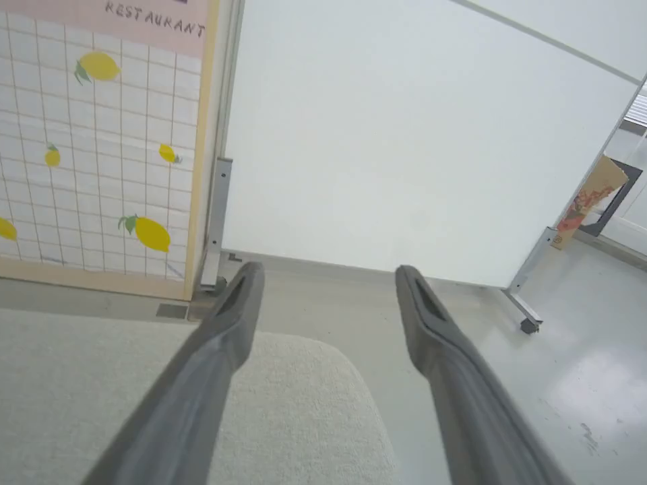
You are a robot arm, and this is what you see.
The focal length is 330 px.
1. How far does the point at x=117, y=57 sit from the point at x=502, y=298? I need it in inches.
Taking depth into account, the point at x=502, y=298 and the point at x=117, y=57 are 53.2 inches apart.
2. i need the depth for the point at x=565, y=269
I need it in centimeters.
The estimated depth of the point at x=565, y=269 from the camera is 165.2 centimeters.
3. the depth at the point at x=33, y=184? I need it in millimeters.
From where the picture was taken, the point at x=33, y=184 is about 653 millimeters away.
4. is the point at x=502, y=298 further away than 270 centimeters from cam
no
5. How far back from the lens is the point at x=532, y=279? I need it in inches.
Looking through the camera, the point at x=532, y=279 is about 57.5 inches away.
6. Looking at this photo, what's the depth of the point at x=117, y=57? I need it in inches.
The camera sees the point at x=117, y=57 at a depth of 22.1 inches.
